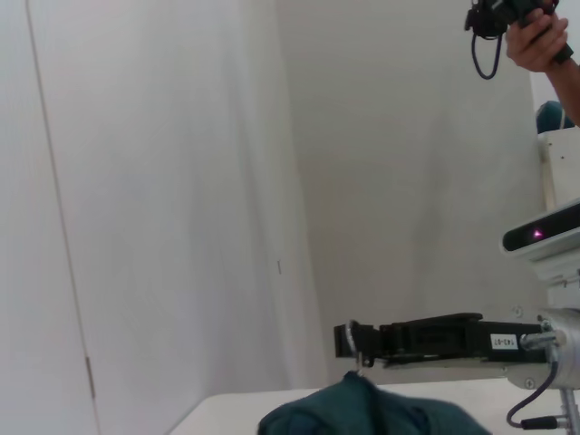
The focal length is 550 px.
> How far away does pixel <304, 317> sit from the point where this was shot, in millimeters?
Roughly 1531 millimeters from the viewpoint.
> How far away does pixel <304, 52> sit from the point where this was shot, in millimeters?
Roughly 1671 millimeters from the viewpoint.
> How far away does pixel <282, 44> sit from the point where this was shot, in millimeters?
Roughly 1673 millimeters from the viewpoint.
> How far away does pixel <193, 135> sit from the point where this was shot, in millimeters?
Roughly 910 millimeters from the viewpoint.
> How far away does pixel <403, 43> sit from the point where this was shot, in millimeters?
Roughly 1644 millimeters from the viewpoint.
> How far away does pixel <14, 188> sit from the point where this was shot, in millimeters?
Roughly 506 millimeters from the viewpoint.
